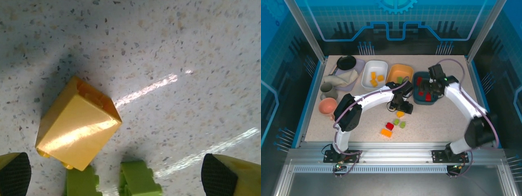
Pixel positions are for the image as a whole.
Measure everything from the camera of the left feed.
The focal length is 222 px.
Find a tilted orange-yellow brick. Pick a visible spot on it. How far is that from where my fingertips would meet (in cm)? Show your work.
Where the fingertips would meet: at (116, 164), depth ≈ 9.3 cm
Tilted orange-yellow brick: at (78, 130), depth ≈ 11.7 cm
Ahead = object depth - fingertip depth = 11.7 - 9.3 = 2.4 cm
Right of the fingertips ≈ -2.0 cm
Down from the fingertips ≈ -0.9 cm
Straight-line distance = sqrt(ahead^2 + right^2 + down^2) = sqrt(2.4^2 + (-2.0)^2 + (-0.9)^2) = 3.3 cm
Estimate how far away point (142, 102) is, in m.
0.16
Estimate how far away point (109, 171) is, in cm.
17.1
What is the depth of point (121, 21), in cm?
13.4
